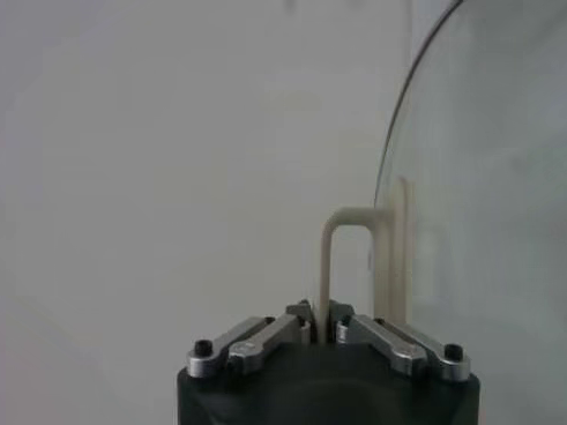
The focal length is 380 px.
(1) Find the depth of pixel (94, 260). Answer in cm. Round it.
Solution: It's roughly 58cm from the lens.
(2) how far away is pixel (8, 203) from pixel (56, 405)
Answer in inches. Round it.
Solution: About 12in.
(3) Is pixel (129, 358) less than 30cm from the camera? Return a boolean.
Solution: False
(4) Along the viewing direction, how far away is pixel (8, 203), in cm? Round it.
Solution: Looks like 58cm.
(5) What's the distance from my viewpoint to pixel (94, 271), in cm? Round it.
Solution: Depth: 58cm.
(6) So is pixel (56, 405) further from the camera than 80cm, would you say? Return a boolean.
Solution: False
